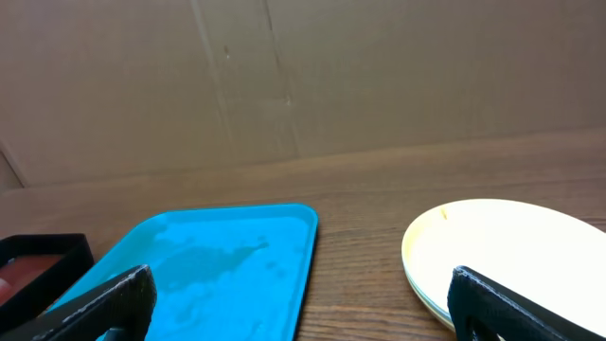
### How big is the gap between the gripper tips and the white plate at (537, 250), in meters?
Approximately 0.318m.

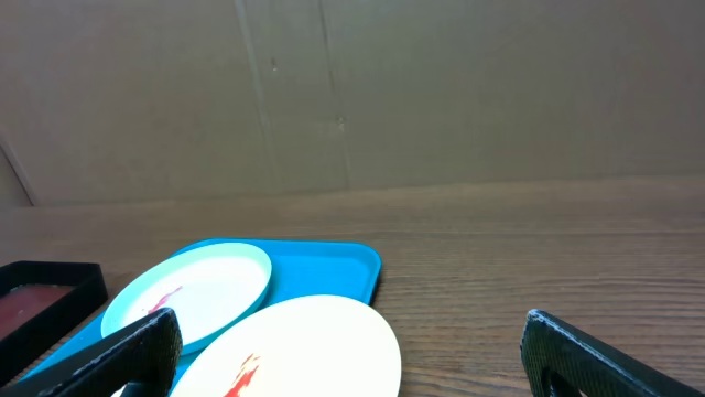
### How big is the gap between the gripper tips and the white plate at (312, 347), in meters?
Approximately 0.243m.

